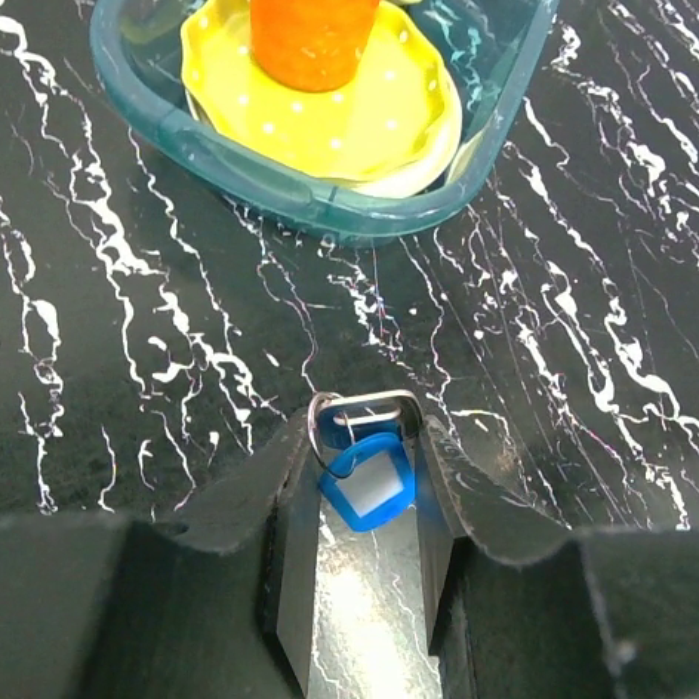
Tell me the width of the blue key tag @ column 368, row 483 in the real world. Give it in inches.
0.8 inches

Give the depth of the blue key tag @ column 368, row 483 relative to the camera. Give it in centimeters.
13.4 centimeters

